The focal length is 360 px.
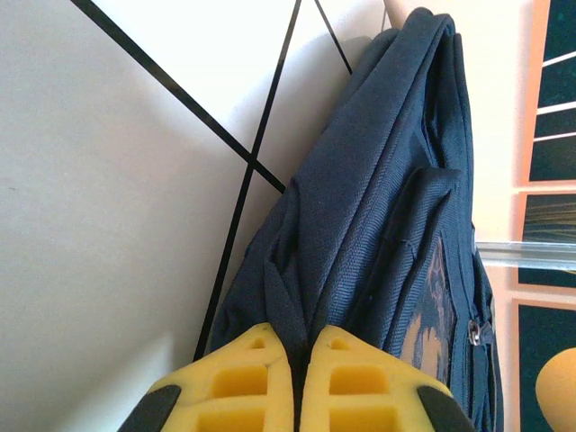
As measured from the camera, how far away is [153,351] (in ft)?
0.318

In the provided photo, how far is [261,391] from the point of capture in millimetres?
72

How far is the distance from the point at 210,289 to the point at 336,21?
16.3cm

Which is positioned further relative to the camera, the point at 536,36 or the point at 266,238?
the point at 536,36

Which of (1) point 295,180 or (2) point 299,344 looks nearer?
(2) point 299,344

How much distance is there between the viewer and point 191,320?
0.357 feet

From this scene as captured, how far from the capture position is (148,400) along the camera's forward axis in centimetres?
5.9

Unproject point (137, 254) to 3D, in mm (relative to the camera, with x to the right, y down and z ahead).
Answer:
(-39, 9, 93)

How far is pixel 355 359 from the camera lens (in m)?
0.074

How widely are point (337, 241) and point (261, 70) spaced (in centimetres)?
7.7

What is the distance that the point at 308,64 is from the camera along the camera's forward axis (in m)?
0.170

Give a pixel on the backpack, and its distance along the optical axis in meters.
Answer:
(378,207), 0.121 meters

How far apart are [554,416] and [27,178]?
84.9cm

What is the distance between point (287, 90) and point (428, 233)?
8.4 centimetres

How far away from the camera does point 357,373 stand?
0.071 meters

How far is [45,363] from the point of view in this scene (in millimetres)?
74

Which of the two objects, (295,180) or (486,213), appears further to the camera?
(486,213)

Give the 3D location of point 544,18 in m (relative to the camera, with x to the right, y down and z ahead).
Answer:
(0.218, -0.169, 0.299)
